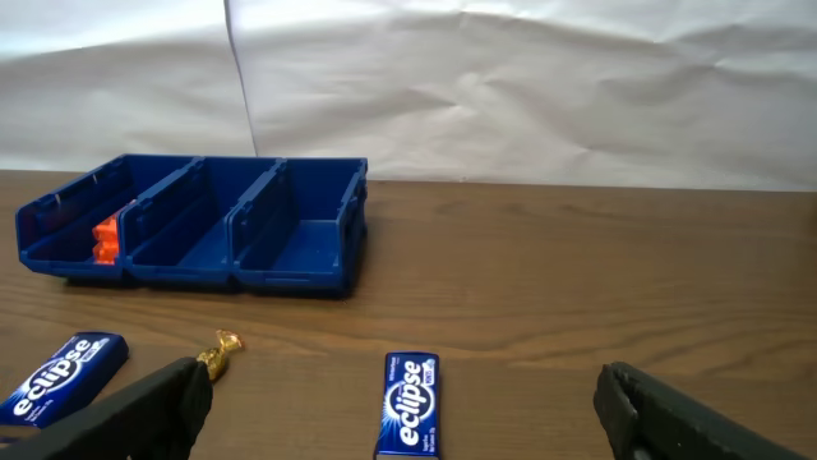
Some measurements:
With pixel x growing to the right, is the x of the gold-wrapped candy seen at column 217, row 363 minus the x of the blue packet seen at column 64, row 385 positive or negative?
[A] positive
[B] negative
A
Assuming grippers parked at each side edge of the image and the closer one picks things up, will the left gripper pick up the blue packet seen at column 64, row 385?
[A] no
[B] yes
B
